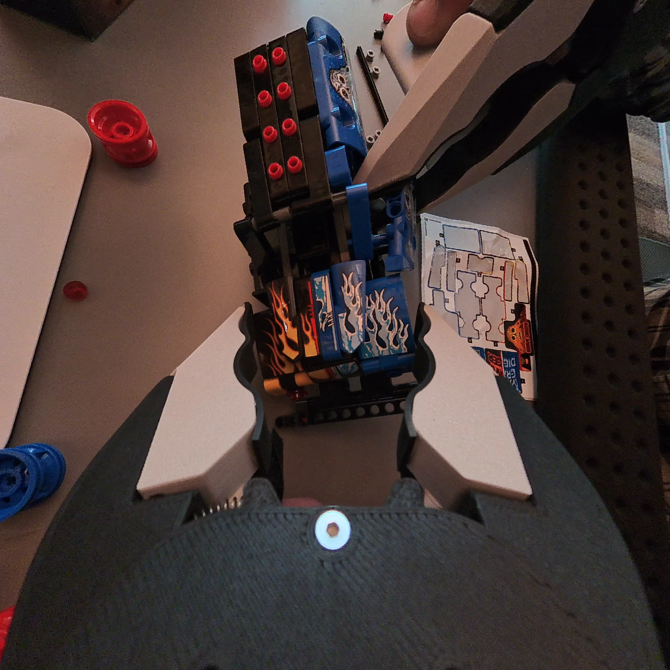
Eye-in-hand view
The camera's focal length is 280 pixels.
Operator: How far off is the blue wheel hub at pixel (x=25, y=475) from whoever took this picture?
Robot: 13.2 cm
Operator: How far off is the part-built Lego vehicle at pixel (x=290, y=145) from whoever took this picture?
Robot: 11.1 cm
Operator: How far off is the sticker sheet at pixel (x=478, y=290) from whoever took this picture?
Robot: 22.8 cm
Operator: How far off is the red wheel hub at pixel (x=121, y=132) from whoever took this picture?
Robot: 17.9 cm
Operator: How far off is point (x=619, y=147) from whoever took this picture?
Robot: 27.8 cm
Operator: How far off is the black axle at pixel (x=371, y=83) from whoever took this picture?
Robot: 24.6 cm
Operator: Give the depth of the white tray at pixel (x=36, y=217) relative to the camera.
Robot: 16.4 cm
